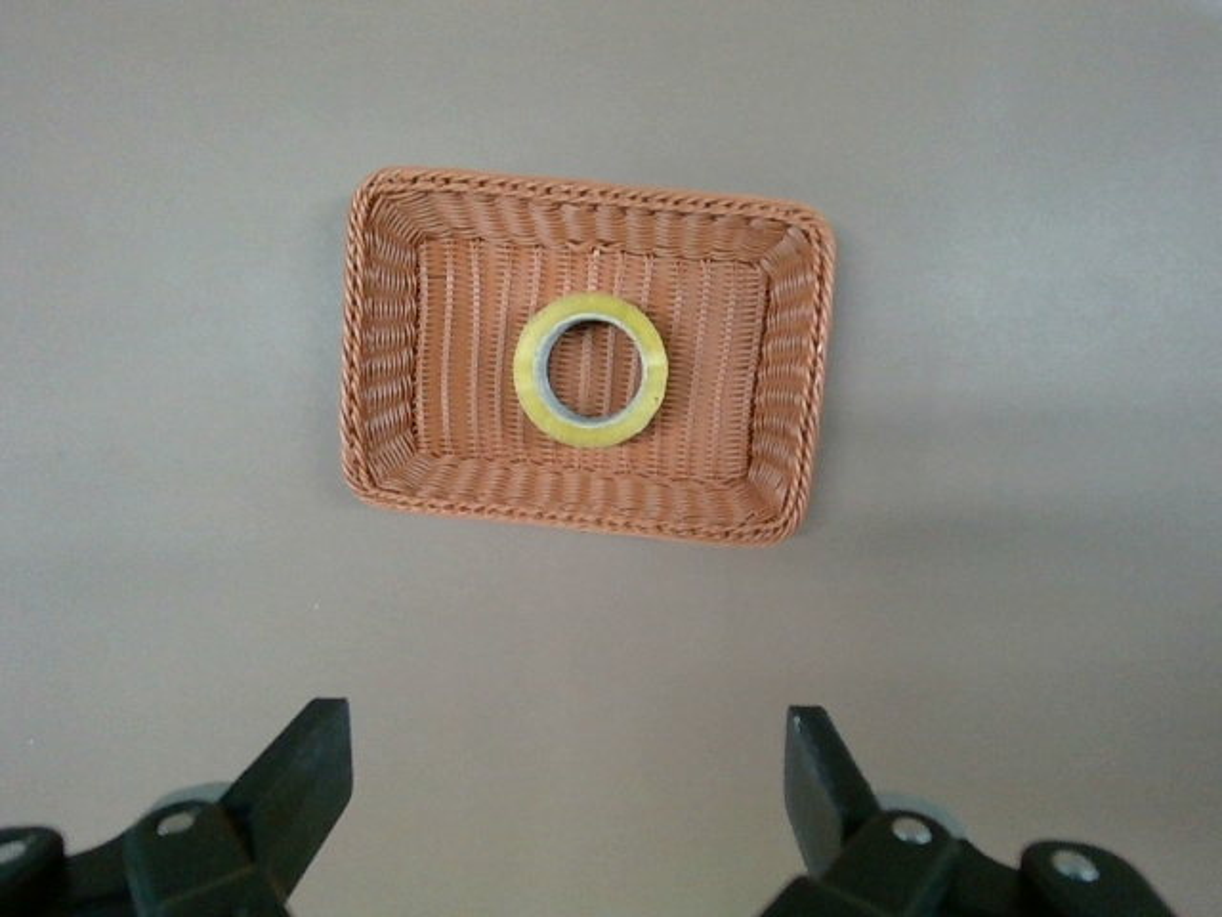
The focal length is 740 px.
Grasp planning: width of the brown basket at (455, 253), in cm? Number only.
34.4
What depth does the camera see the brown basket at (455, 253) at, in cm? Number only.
57.9
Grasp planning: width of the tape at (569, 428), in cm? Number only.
11.4
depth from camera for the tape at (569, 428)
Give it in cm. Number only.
56.2
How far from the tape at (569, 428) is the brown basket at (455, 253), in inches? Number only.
6.6
